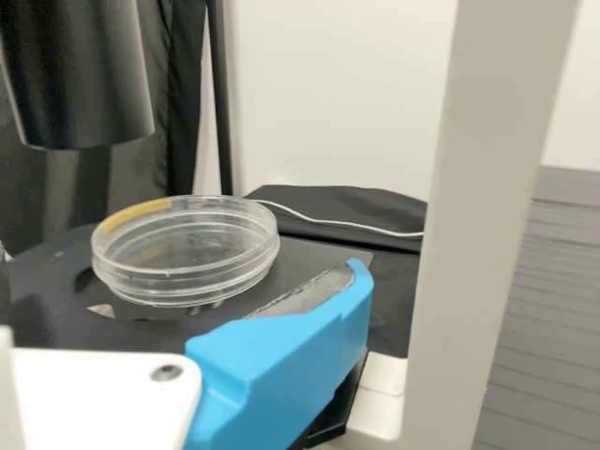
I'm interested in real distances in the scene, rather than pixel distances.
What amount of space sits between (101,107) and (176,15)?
33.60 inches

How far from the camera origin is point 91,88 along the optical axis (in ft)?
0.436

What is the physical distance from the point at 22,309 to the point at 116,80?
115mm

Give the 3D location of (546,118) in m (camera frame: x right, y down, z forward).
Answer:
(0.054, -0.023, 0.093)

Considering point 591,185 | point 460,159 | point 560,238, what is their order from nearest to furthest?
point 460,159, point 560,238, point 591,185

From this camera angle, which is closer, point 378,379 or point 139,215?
point 378,379

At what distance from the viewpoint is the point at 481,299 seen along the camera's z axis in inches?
4.48

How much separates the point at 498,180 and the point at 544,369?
145 millimetres

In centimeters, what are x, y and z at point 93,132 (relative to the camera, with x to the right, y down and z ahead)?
(-6.7, -3.0, 13.7)

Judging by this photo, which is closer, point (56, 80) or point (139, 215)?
point (56, 80)

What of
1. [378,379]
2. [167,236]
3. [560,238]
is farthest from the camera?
[560,238]

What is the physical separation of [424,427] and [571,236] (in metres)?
0.288

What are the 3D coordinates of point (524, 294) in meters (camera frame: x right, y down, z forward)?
(0.139, 0.044, 0.263)

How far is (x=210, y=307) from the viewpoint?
7.52 inches

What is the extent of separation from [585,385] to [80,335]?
0.722ft

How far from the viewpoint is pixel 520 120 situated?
95 millimetres

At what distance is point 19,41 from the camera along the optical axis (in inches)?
4.93

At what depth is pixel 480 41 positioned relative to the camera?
0.299 feet

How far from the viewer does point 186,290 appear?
0.188m

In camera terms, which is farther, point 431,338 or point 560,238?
point 560,238

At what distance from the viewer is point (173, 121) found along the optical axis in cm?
97.4

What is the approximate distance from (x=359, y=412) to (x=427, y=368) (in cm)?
4.0

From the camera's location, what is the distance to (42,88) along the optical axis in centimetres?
13.0
